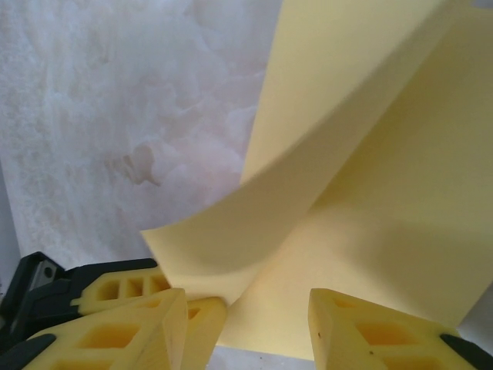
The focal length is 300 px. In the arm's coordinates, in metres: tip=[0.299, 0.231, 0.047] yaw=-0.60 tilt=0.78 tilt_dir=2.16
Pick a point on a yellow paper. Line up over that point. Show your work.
Yellow paper: at (397, 234)
Going straight down, the gripper lands at: (311, 264)
Gap right in the image ≈ 0.030 m
Gap up in the image ≈ 0.020 m
Image right, in the arm's axes = (cos(yaw), sin(yaw)) = (cos(-0.60), sin(-0.60)) = (0.825, -0.565)
Image up, in the arm's axes = (-sin(yaw), cos(yaw)) = (0.565, 0.825)
Move = gap right * image right + gap up * image up = 0.030 * (0.825, -0.565) + 0.020 * (0.565, 0.825) = (0.036, 0.000) m
Goal = tip + move = (0.299, 0.231) + (0.036, 0.000) = (0.335, 0.231) m
Length of the move = sqrt(0.036^2 + 0.000^2) = 0.036 m
Lined up already (within 0.02 m)? 0.036 >= 0.02, so no
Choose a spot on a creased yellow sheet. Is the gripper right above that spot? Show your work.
Creased yellow sheet: at (344, 55)
Going straight down, the gripper lands at: (311, 264)
Gap right in the image ≈ 0.010 m
Gap up in the image ≈ 0.076 m
Image right, in the arm's axes = (cos(yaw), sin(yaw)) = (cos(-0.60), sin(-0.60)) = (0.825, -0.565)
Image up, in the arm's axes = (-sin(yaw), cos(yaw)) = (0.565, 0.825)
Move = gap right * image right + gap up * image up = 0.010 * (0.825, -0.565) + 0.076 * (0.565, 0.825) = (0.051, 0.057) m
Goal = tip + move = (0.299, 0.231) + (0.051, 0.057) = (0.350, 0.288) m
Length of the move = sqrt(0.051^2 + 0.057^2) = 0.076 m
Lined up (within 0.02 m)? 0.076 >= 0.02, so no
